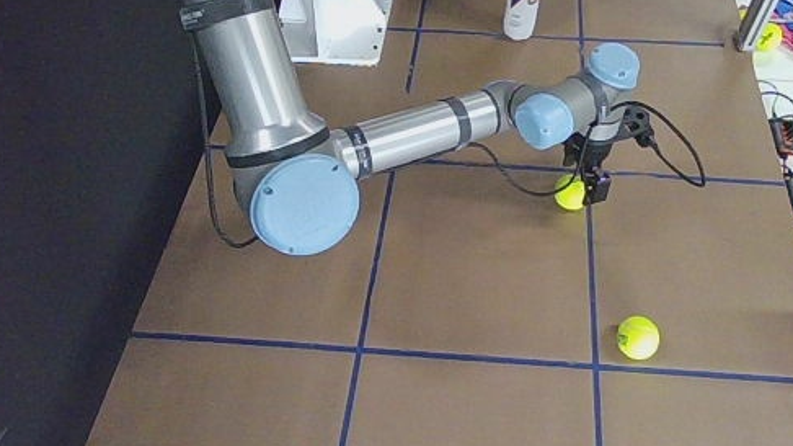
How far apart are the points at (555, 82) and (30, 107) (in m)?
0.983
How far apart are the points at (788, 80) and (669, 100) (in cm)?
41.1
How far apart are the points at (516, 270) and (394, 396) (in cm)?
30.8
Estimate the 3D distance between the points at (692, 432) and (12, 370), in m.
1.038
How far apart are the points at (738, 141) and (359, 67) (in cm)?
85.7
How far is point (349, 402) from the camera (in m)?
0.976
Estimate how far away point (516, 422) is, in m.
0.958
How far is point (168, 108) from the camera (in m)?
1.270
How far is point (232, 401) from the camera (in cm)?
97.7
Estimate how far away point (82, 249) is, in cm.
103.0
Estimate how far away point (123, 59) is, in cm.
109.2
